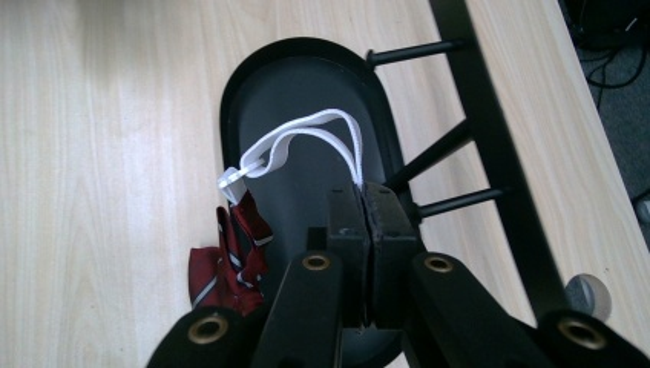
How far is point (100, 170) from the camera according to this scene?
297 millimetres

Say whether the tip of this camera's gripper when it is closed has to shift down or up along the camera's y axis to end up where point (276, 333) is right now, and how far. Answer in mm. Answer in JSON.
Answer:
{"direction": "down", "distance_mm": 17}

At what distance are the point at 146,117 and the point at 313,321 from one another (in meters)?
0.318

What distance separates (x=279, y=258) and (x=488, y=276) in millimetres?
195

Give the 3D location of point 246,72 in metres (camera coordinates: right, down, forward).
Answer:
(-0.076, -0.108, 0.323)

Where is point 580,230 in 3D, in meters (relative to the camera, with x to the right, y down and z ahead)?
(0.256, 0.047, 0.331)

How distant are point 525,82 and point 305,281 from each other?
1.293ft

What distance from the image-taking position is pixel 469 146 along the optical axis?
0.339m

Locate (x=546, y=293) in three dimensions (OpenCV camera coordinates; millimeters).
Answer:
(86, 42, 128)

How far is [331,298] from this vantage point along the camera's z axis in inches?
2.38

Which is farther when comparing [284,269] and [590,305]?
[590,305]

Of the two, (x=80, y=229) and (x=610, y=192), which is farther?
(x=610, y=192)

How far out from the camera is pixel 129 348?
0.884ft

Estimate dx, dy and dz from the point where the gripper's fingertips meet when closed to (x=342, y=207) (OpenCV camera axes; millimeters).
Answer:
(-4, 0, -21)

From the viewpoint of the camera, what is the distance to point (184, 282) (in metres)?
0.284

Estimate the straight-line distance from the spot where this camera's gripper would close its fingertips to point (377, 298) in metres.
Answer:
0.040

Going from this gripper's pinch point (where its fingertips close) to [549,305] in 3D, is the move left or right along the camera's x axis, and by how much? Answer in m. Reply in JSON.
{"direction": "right", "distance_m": 0.078}

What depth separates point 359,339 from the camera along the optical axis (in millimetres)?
289

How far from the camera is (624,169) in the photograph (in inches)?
44.33

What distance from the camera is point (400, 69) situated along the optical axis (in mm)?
350

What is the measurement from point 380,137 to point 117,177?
0.246 metres

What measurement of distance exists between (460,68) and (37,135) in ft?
1.158

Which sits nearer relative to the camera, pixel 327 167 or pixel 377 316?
pixel 377 316

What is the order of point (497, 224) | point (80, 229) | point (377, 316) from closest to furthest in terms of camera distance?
point (377, 316) < point (80, 229) < point (497, 224)

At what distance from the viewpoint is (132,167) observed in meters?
0.301

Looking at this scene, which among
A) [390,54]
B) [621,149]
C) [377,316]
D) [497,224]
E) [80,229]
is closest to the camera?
[377,316]

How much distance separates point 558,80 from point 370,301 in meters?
0.406
